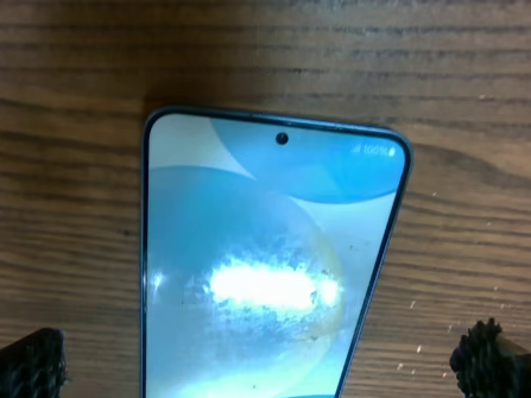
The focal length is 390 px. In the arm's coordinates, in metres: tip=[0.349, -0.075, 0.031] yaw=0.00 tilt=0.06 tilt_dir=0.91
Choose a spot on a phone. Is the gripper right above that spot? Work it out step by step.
Phone: at (271, 189)
Spot straight below the gripper: (243, 278)
Offset right in the image ≈ 0.008 m
Offset up in the image ≈ 0.031 m
Image right, in the arm's axes = (cos(yaw), sin(yaw)) = (cos(0.00), sin(0.00)) = (1.000, 0.000)
Image up, in the arm's axes = (-sin(yaw), cos(yaw)) = (0.000, 1.000)
Move = offset right × image right + offset up × image up = 0.008 × (1.000, 0.000) + 0.031 × (0.000, 1.000) = (0.008, 0.031) m
Goal = tip + move = (0.349, -0.075) + (0.008, 0.031) = (0.357, -0.044) m
Distance to move = √(0.008² + 0.031²) = 0.032 m
Lined up (within 0.02 m)? 0.032 ≥ 0.02, so no
